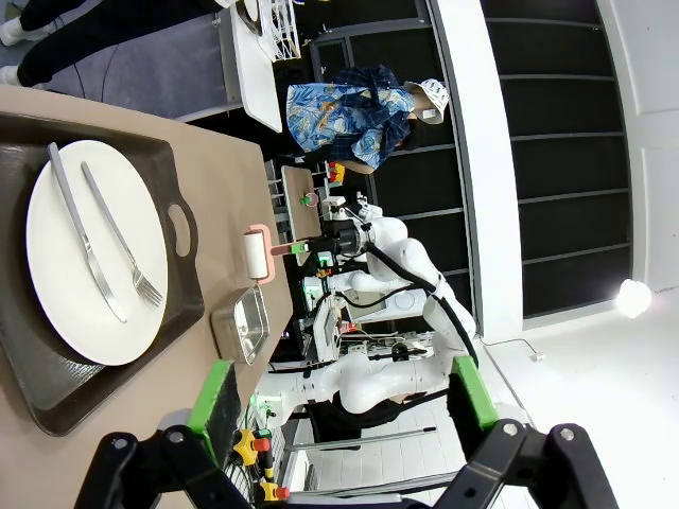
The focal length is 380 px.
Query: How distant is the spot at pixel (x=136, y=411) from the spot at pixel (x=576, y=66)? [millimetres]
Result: I'd say 5841mm.
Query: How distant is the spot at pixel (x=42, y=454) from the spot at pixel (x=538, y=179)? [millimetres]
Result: I'd say 5390mm.
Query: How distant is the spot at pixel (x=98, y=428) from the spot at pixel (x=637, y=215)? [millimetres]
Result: I'd say 6337mm.
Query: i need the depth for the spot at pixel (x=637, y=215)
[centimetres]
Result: Approximately 449.5cm.
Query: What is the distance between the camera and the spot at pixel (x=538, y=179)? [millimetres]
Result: About 4590mm.
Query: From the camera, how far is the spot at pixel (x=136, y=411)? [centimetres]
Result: Somewhere near 40.6cm.
